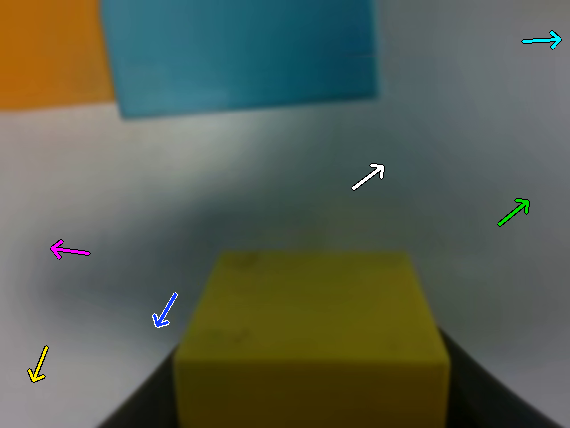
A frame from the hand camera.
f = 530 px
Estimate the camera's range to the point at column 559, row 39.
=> 0.10 m
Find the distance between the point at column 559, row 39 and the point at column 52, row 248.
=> 0.11 m
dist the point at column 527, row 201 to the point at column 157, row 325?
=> 0.08 m
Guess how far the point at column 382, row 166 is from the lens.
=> 0.11 m
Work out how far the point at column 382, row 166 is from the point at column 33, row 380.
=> 0.09 m
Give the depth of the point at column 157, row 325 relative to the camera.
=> 0.12 m
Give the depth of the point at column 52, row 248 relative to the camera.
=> 0.11 m
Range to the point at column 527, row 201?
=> 0.11 m
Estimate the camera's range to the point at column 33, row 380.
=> 0.12 m
